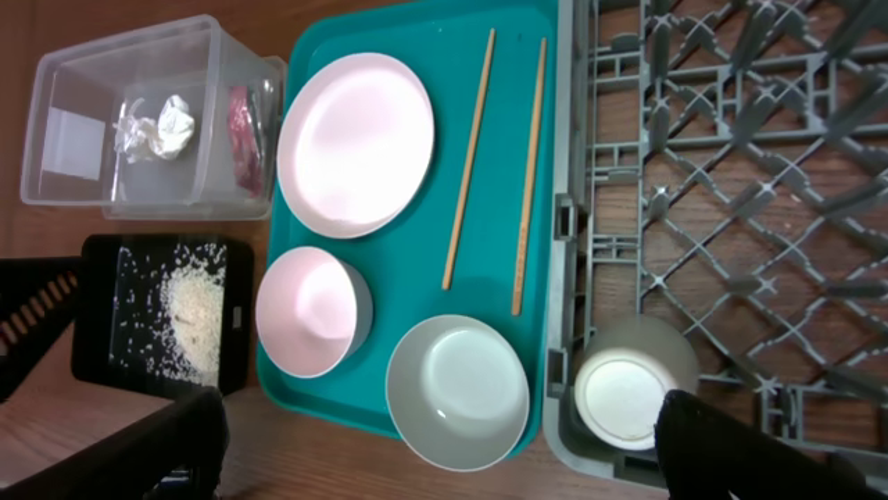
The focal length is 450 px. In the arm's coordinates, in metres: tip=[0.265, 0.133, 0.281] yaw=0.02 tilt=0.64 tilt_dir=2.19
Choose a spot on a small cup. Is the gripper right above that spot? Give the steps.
Small cup: pixel (632, 389)
Spot straight below the gripper: (568, 329)
Offset right in the picture ~ 0.036 m
Offset up in the picture ~ -0.028 m
Picture right, in the arm's axes = (cos(yaw), sin(yaw)) = (cos(0.02), sin(0.02)) = (1.000, 0.020)
Picture up, in the arm's axes = (-sin(yaw), cos(yaw)) = (-0.020, 1.000)
Move = offset right * picture right + offset up * picture up = 0.036 * (1.000, 0.020) + (-0.028) * (-0.020, 1.000) = (0.037, -0.027) m
New position = tip + move = (0.265, 0.133) + (0.037, -0.027) = (0.302, 0.106) m
Distance to move = sqrt(0.037**2 + (-0.027)**2) = 0.046 m
Lined up (within 0.02 m)? 0.046 >= 0.02, so no
